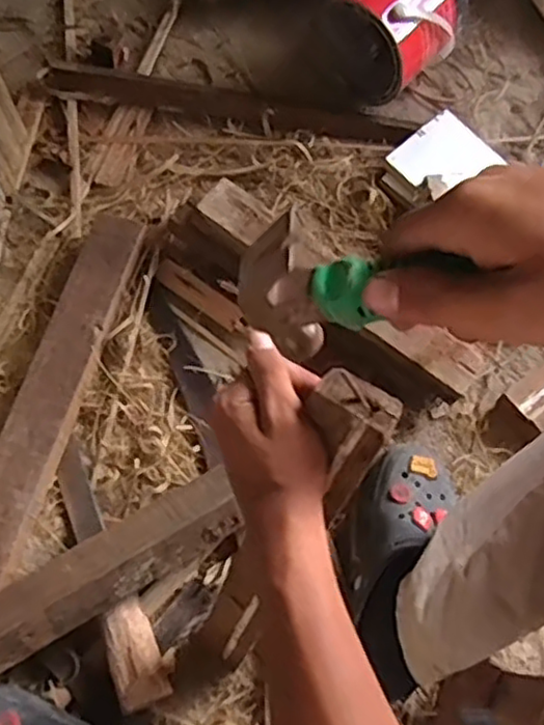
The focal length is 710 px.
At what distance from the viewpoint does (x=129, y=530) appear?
0.71 m

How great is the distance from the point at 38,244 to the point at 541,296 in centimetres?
75.7

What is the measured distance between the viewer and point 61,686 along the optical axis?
2.306 feet

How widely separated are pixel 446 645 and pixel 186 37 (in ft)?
2.91

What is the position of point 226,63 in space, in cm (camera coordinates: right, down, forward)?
(-6.6, -43.8, 102.9)

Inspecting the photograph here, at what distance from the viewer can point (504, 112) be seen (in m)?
1.00

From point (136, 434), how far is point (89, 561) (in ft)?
0.53

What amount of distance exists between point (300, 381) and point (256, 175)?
0.57 metres

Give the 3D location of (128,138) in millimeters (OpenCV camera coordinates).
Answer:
(-194, -303, 955)

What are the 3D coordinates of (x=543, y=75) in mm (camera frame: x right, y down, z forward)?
(398, -422, 1022)

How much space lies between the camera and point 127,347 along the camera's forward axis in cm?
82.2

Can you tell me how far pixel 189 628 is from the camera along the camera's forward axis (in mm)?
730

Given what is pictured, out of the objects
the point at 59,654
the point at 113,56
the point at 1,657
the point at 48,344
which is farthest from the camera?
the point at 113,56

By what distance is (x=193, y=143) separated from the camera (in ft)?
3.13

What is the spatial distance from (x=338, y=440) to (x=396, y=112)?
2.338ft

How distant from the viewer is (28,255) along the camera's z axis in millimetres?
879

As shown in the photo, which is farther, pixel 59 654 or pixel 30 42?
pixel 30 42

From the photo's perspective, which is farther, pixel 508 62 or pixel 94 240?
pixel 508 62

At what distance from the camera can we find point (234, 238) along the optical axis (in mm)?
803

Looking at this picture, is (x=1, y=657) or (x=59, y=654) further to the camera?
(x=59, y=654)

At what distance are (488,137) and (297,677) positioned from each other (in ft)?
2.72

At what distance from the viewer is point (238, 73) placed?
3.326ft

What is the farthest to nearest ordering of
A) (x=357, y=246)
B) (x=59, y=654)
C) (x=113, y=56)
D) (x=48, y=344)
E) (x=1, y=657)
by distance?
1. (x=113, y=56)
2. (x=357, y=246)
3. (x=48, y=344)
4. (x=59, y=654)
5. (x=1, y=657)
